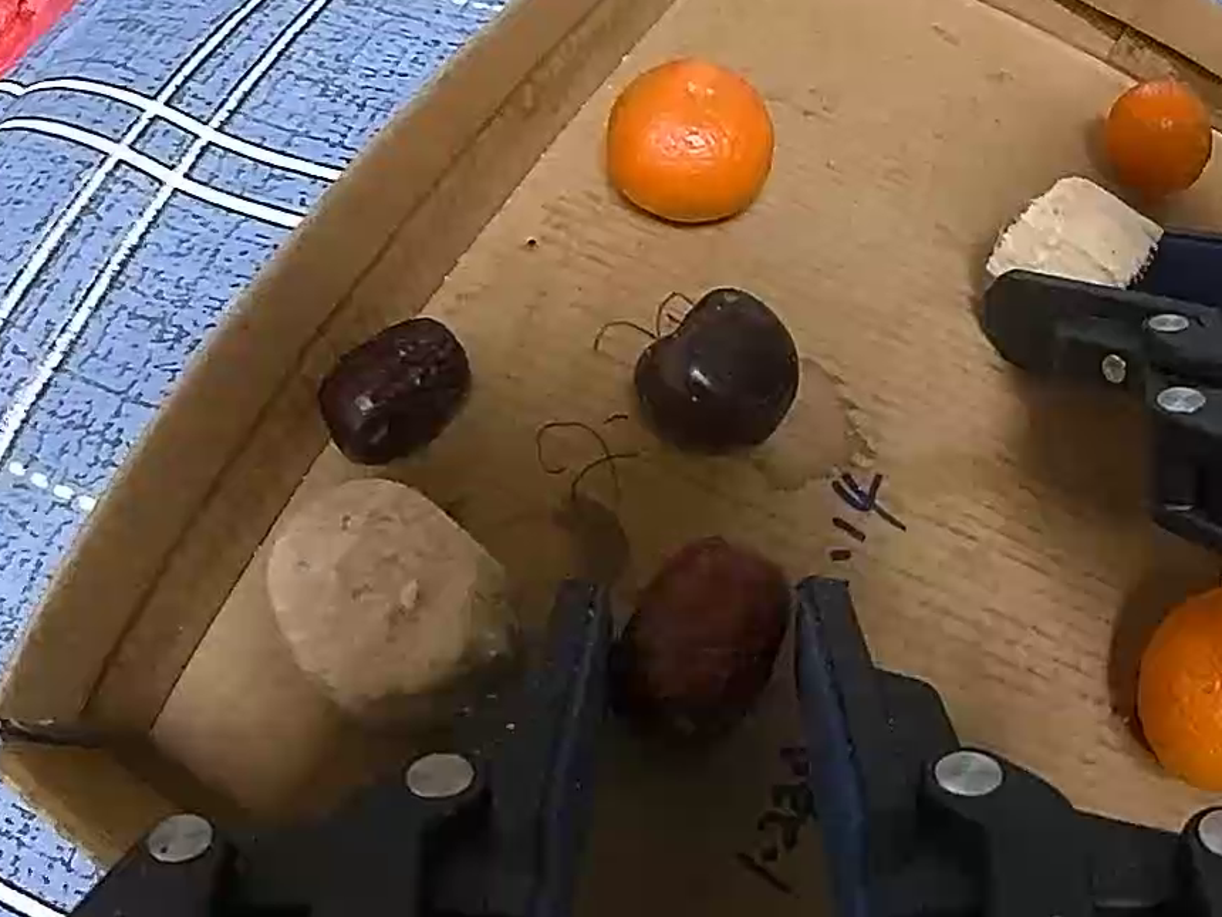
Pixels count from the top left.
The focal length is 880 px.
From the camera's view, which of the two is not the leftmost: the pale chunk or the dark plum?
The dark plum.
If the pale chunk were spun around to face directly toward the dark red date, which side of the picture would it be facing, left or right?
Right.
